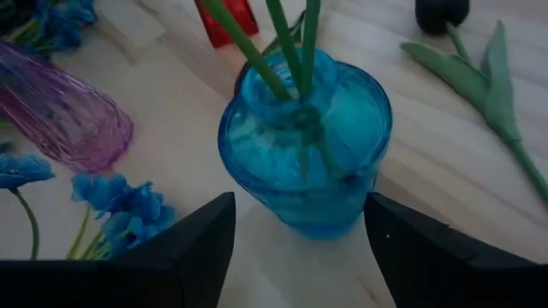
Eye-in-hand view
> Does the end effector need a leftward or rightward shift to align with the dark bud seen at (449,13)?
From what I can see, right.
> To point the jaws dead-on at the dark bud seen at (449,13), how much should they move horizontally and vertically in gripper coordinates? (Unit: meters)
Move the gripper 0.117 m right and 0.083 m up.
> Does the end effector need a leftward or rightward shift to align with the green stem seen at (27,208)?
From what I can see, left.
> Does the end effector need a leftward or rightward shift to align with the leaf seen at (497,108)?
From what I can see, right.
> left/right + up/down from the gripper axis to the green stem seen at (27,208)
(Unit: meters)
Shift 0.220 m left and 0.067 m down.
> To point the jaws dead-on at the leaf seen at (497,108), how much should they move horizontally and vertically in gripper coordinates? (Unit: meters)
The in-plane displacement from the gripper axis to the leaf seen at (497,108) amounts to 0.124 m right and 0.024 m up.
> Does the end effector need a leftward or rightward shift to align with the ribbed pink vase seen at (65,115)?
From what I can see, left.
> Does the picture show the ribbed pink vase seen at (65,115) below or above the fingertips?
In the picture, the ribbed pink vase seen at (65,115) is above the fingertips.
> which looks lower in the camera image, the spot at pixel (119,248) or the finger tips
The spot at pixel (119,248) is lower in the camera image.
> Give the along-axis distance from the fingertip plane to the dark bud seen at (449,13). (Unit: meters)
Roughly 0.132 m.
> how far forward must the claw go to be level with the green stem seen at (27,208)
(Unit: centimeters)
10.5 cm from the fingertips.
